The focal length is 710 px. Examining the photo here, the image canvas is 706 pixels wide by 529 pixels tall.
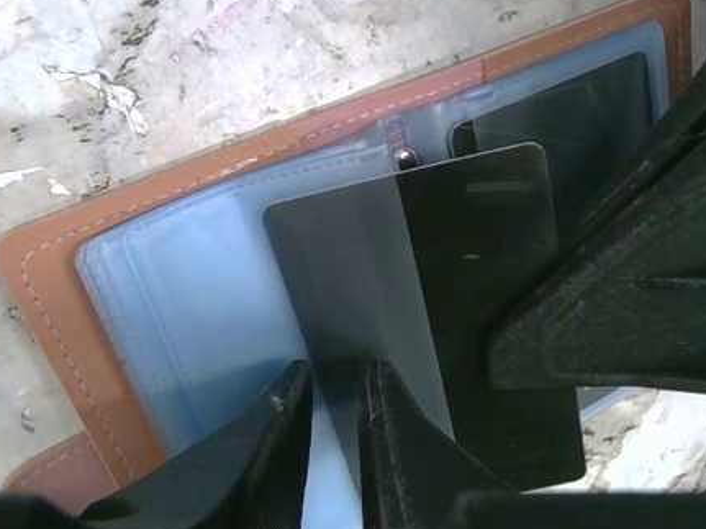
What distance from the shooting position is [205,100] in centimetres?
13.2

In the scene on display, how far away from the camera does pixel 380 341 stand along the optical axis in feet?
0.492

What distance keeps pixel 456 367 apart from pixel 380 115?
0.056 meters

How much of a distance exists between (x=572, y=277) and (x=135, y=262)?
0.081 m

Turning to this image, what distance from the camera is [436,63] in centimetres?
15.0

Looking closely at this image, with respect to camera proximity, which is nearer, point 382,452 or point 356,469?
point 382,452

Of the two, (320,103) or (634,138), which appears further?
(634,138)

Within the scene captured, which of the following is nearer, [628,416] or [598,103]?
[598,103]

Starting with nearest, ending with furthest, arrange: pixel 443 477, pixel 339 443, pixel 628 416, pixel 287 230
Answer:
1. pixel 443 477
2. pixel 287 230
3. pixel 339 443
4. pixel 628 416

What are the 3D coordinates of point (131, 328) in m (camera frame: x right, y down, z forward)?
(-0.040, 0.012, 0.130)

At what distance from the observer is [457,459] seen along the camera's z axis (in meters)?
0.090

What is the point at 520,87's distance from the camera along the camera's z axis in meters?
0.154

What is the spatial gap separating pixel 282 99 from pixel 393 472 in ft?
0.262

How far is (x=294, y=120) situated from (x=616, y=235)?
65mm

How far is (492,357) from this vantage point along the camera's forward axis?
0.477ft

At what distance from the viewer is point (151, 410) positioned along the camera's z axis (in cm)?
13.6

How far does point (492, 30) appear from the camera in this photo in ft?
0.502

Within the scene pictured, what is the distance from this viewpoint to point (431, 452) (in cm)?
9.2

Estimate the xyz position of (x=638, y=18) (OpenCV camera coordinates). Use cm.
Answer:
(6.7, -5.8, 16.6)

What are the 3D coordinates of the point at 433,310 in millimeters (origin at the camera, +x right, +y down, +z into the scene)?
(17, 10, 149)

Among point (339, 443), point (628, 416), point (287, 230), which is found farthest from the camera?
point (628, 416)

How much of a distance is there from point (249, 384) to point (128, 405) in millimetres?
24

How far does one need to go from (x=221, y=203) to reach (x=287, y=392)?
0.124 ft
